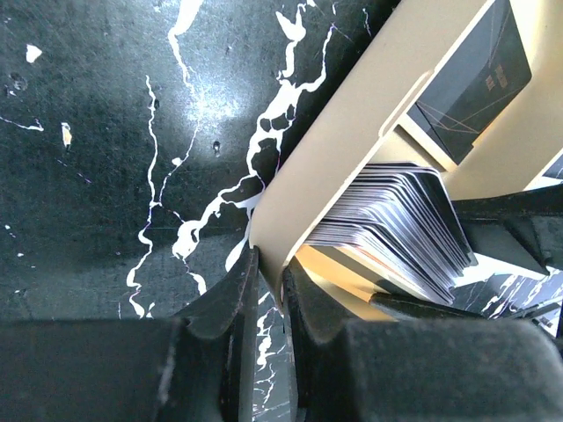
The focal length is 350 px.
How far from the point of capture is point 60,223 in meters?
0.124

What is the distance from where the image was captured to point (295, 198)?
5.06 inches

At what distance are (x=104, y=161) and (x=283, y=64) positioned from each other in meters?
0.074

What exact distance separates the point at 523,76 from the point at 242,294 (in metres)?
0.187

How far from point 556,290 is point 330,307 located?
585mm

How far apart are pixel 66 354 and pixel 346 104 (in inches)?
4.59

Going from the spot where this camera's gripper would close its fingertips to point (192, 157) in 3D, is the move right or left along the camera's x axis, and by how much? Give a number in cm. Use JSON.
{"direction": "left", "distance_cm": 3.0}

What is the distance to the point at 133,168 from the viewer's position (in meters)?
0.125

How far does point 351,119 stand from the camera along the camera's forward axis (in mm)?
121

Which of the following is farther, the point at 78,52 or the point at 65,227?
the point at 65,227

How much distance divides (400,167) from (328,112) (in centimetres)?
3.5

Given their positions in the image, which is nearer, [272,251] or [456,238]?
[272,251]

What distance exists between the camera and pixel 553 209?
11.6 centimetres

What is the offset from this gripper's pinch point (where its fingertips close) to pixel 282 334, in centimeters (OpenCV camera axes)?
(0.7, 6.2, 8.0)

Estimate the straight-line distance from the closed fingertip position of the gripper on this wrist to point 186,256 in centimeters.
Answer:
3.9

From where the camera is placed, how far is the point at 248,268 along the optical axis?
118 mm

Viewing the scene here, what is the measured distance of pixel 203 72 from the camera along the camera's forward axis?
118mm

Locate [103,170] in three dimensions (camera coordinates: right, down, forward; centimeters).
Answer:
(-6.0, -1.5, 12.0)

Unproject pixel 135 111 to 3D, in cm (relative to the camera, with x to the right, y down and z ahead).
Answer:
(-4.7, -3.4, 11.5)

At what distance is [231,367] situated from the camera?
0.214 feet

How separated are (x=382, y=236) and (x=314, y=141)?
0.045 metres

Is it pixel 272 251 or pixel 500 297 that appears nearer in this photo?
pixel 272 251

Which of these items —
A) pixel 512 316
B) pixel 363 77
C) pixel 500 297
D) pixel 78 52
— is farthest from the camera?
pixel 512 316

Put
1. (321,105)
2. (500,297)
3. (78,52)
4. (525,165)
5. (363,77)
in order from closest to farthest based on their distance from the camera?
(78,52) → (363,77) → (321,105) → (525,165) → (500,297)

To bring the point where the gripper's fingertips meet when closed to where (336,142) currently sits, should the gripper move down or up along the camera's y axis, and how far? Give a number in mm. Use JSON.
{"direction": "up", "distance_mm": 44}

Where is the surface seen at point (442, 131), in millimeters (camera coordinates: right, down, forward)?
(85, -42, 174)

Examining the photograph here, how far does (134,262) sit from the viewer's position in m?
0.147
